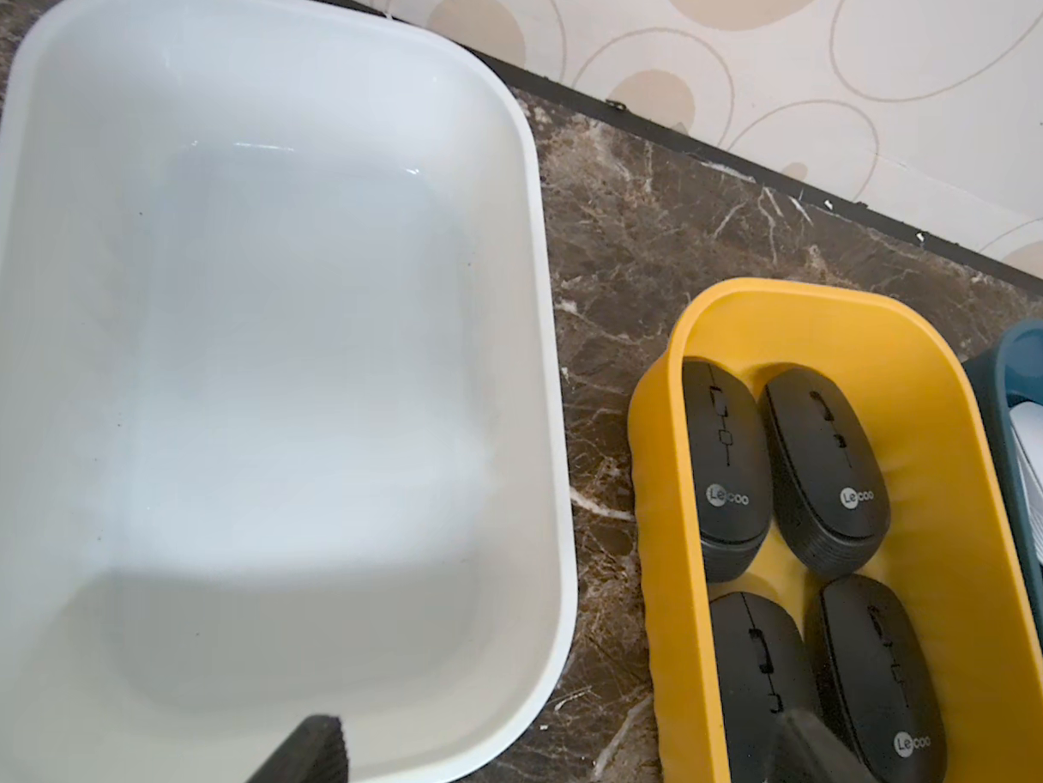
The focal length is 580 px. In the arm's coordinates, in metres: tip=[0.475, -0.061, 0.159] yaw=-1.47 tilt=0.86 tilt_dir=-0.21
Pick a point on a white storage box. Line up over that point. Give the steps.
White storage box: at (256, 525)
Spot straight below the gripper: (433, 687)
Offset right in the image ≈ -0.070 m
Offset up in the image ≈ 0.054 m
Image right, in the arm's axes = (cos(yaw), sin(yaw)) = (cos(-1.47), sin(-1.47)) = (0.101, -0.995)
Image up, in the arm's axes = (-sin(yaw), cos(yaw)) = (0.995, 0.101)
Move = offset right × image right + offset up × image up = -0.070 × (0.101, -0.995) + 0.054 × (0.995, 0.101) = (0.047, 0.075) m
New position = tip + move = (0.475, -0.061) + (0.047, 0.075) = (0.522, 0.014) m
Length of the move = √(0.047² + 0.075²) = 0.089 m
Lined up before the move (within 0.02 m)? 0.089 ≥ 0.02, so no
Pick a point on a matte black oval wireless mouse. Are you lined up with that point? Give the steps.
Matte black oval wireless mouse: at (828, 476)
Spot straight below the gripper: (433, 687)
Offset right in the image ≈ 0.175 m
Offset up in the image ≈ 0.084 m
Image right, in the arm's axes = (cos(yaw), sin(yaw)) = (cos(-1.47), sin(-1.47)) = (0.101, -0.995)
Image up, in the arm's axes = (-sin(yaw), cos(yaw)) = (0.995, 0.101)
Move = offset right × image right + offset up × image up = 0.175 × (0.101, -0.995) + 0.084 × (0.995, 0.101) = (0.101, -0.166) m
New position = tip + move = (0.475, -0.061) + (0.101, -0.166) = (0.576, -0.227) m
Length of the move = √(0.101² + (-0.166)²) = 0.194 m
Lined up (within 0.02 m)? 0.194 ≥ 0.02, so no
